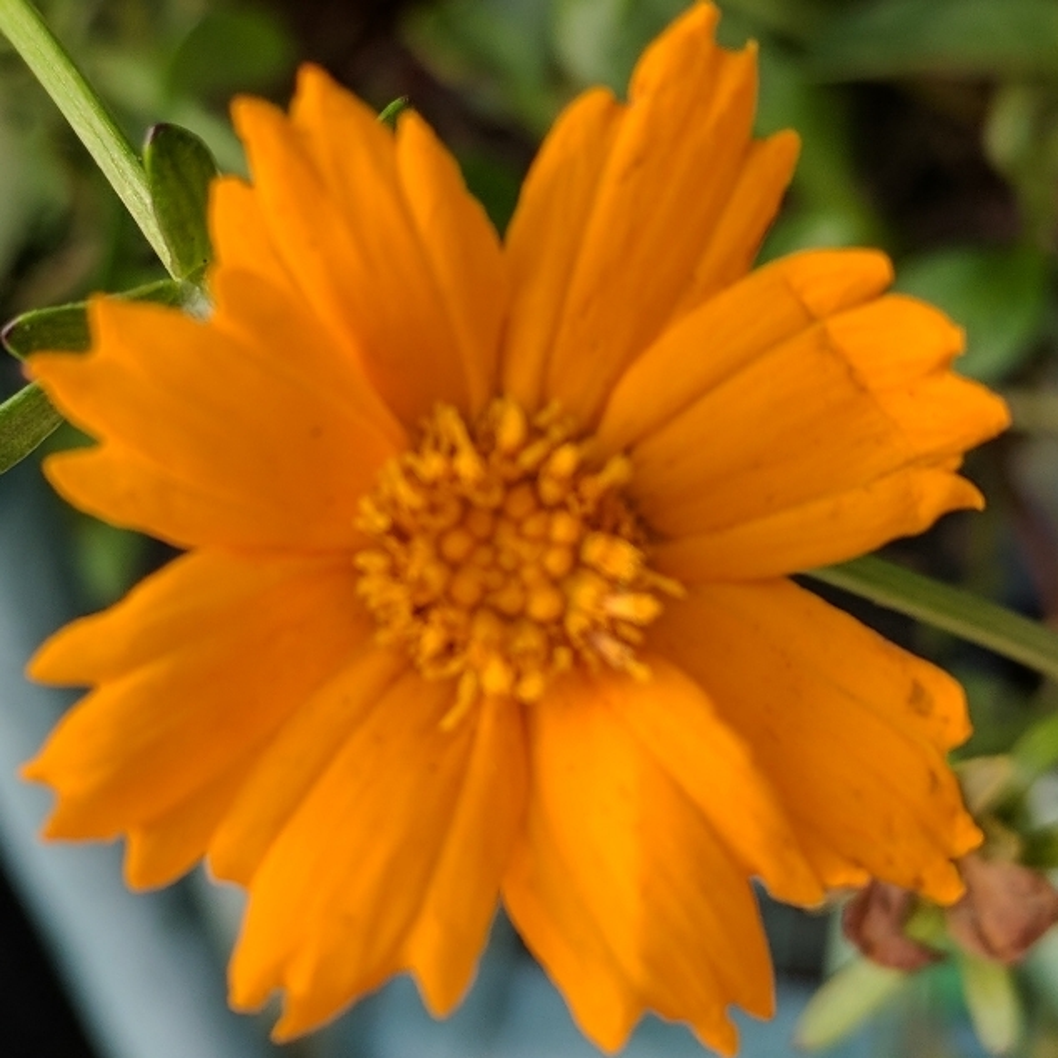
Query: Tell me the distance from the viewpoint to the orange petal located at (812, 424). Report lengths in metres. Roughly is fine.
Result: about 0.09 metres
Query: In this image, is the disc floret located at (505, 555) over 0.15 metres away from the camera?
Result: no
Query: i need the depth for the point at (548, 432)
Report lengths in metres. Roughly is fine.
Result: about 0.09 metres
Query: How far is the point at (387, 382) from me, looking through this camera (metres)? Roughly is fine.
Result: about 0.09 metres
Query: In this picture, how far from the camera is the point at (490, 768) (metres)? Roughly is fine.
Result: about 0.09 metres
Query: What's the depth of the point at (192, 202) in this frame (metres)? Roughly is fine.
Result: about 0.09 metres
